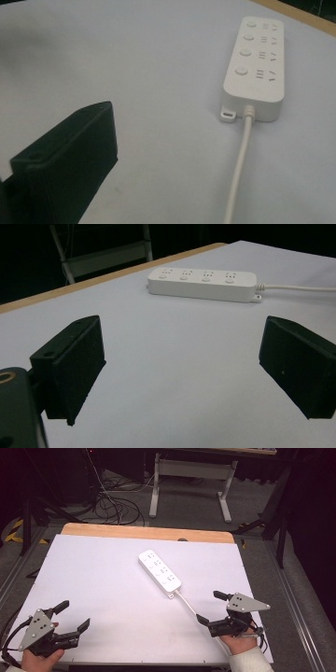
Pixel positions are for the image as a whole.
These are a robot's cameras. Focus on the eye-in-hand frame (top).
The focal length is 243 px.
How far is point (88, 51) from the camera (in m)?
0.365
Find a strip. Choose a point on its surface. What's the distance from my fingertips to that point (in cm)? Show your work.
Where the fingertips would meet: at (220, 108), depth: about 11.2 cm
Strip: at (256, 67), depth: about 29.5 cm
Forward = object depth - fingertip depth = 29.5 - 11.2 = 18.3 cm
Right of the fingertips: about 5.9 cm
Down from the fingertips: about -4.0 cm
Straight-line distance = sqrt(forward^2 + right^2 + down^2) = sqrt(18.3^2 + 5.9^2 + (-4.0)^2) = 19.6 cm
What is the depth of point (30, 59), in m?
0.344
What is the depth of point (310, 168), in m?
0.230
